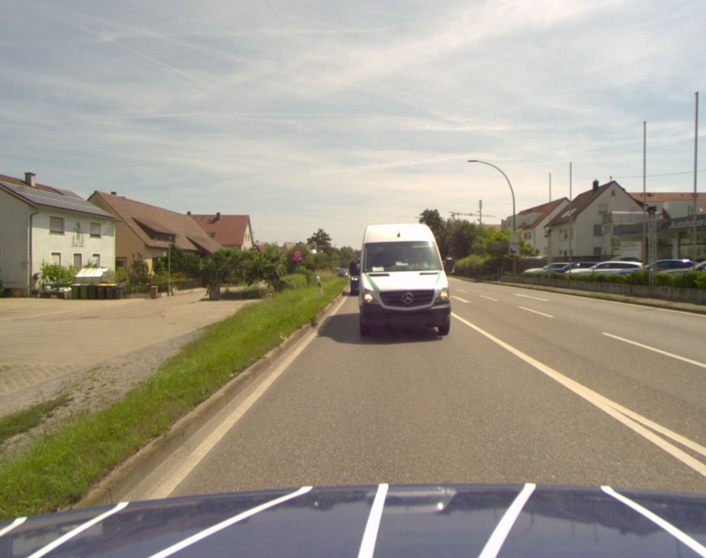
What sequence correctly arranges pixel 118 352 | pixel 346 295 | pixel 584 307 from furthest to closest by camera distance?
1. pixel 346 295
2. pixel 584 307
3. pixel 118 352

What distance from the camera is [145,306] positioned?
27.1 meters

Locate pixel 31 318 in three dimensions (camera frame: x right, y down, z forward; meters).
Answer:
(-14.67, 1.80, 21.30)

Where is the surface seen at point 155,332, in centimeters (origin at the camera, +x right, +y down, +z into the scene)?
(-649, 177, 1509)

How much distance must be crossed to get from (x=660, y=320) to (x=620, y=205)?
4867cm

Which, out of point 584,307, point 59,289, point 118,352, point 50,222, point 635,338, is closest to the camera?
point 635,338

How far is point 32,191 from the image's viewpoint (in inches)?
1406

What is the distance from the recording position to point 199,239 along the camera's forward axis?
64.7m

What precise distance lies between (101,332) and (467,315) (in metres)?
12.4

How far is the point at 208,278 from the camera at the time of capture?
158 ft

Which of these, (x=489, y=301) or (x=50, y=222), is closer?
(x=489, y=301)

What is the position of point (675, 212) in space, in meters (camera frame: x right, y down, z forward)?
(55.26, -11.26, 69.62)

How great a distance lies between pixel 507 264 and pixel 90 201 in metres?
44.0

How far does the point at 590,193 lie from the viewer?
56.5 m

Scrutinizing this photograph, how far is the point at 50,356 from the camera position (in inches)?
447

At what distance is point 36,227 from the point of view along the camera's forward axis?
3339 centimetres

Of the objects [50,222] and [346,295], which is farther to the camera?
[50,222]

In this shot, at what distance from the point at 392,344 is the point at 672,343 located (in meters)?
5.46

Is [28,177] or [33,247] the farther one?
[28,177]

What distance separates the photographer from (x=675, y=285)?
562 inches

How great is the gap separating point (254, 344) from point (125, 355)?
4.81m

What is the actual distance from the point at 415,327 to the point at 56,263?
36.2 meters

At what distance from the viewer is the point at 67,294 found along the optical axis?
3231 cm
